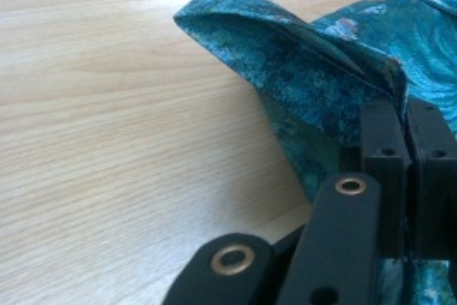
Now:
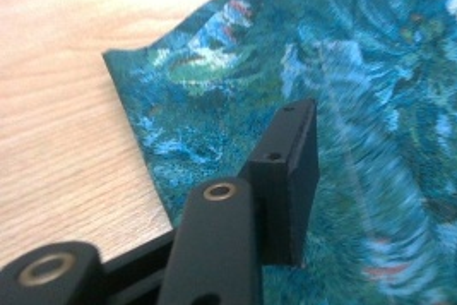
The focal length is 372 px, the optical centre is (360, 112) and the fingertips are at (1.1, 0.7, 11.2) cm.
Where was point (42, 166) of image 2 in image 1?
[194, 126]
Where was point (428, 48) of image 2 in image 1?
out of view
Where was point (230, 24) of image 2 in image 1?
[341, 36]
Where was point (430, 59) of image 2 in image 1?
out of view
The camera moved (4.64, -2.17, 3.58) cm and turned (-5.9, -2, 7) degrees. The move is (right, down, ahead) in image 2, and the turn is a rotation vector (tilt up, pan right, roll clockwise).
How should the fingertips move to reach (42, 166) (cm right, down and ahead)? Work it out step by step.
Match in image 1: (194, 126)
Lens distortion: small
With the camera's turn undone = (194, 126) rotated by (5.9, 2, -7) degrees = (210, 107)
Disparity in x = 210 - 42 = 168 px
Pixels from centre = 210 - 360 = -150 px
Depth = (focal length * move right - pixels from centre * move ahead) / disparity = (372 * 4.64 - (-150) * 3.58) / 168 = (1726.08 - (-537)) / 168 = 2263.08 / 168 = 13.5 cm
Right of the camera ~ -11.7 cm
Down from the camera ~ 2.0 cm
Offset = (right, down, depth) - fingertips = (-11.7, 2.0, 13.5) - (1.1, 0.7, 11.2) = (-12.8, 1.3, 2.3) cm
If I closed now, would that point be between the fingertips? no
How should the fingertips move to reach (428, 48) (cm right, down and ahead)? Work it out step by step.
Match in image 1: out of view, so can't triangulate
Depth by eye ~ 17.6 cm
Right of the camera = (x - centre x) * depth / focal length = (428 - 360) * 17.6 / 372 = 3.2 cm
Down from the camera = (y - centre y) * depth / focal length = (48 - 112) * 17.6 / 372 = -3.0 cm
Offset = (right, down, depth) - fingertips = (3.2, -3.0, 17.6) - (1.1, 0.7, 11.2) = (2.1, -3.7, 6.4) cm
If I closed now, would that point be between the fingertips? no
